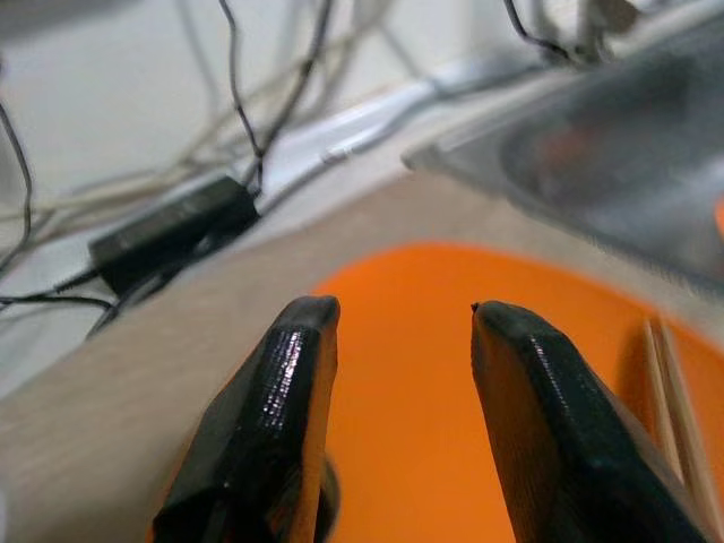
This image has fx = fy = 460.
Need to know if the surface at x=97, y=468 is further from the camera than the surface at x=249, y=160.
No.
Need to know if the surface at x=65, y=421 is further from the camera than the surface at x=618, y=37.
No.
Need to know if the surface at x=347, y=57 is further from the camera than the surface at x=59, y=301.
Yes.
Give an estimate of the distance between the surface at x=249, y=160 and the surface at x=59, y=301. Report lengths in inches. Digits only.
7.7
